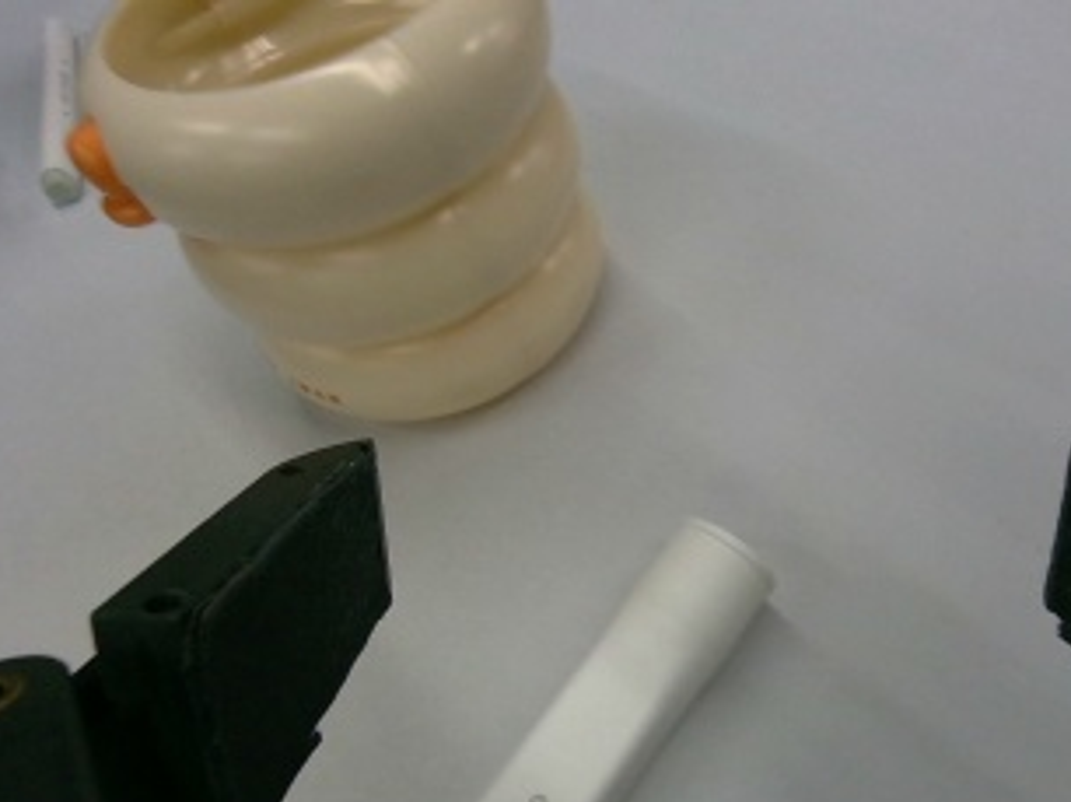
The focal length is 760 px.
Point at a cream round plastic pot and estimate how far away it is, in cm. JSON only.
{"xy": [299, 148], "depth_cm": 13.8}
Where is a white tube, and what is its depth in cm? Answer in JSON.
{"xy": [551, 800], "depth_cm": 14.6}
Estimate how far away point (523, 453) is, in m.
0.20
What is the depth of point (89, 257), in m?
0.28
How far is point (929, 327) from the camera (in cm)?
21.0
